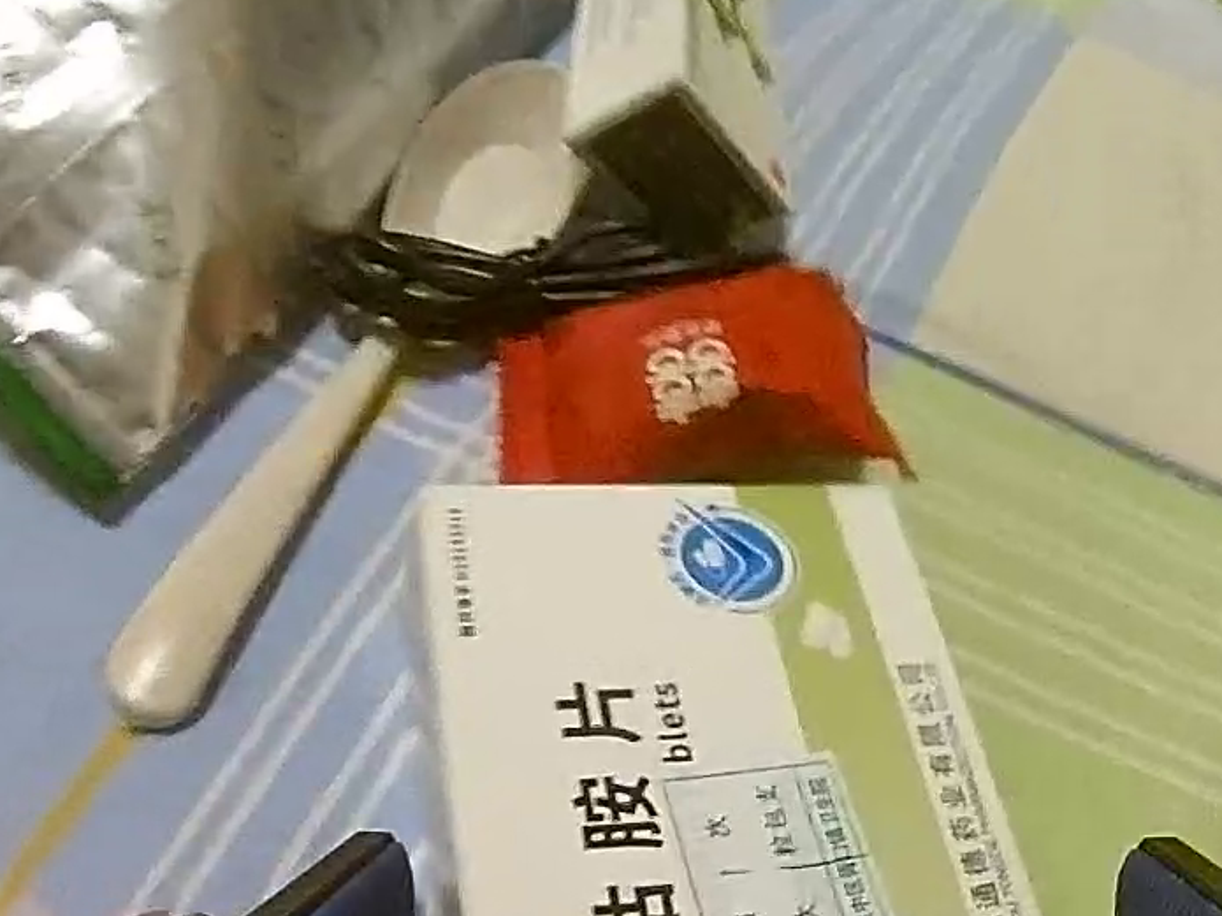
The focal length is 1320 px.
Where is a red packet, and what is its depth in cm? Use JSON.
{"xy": [688, 380], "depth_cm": 19.7}
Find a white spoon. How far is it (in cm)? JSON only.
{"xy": [345, 398], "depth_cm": 20.5}
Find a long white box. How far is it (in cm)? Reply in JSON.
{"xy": [679, 7], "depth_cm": 23.4}
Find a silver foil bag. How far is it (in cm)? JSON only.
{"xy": [152, 95], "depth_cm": 18.6}
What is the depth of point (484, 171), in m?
0.237
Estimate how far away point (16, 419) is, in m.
0.184
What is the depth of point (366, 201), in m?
0.223
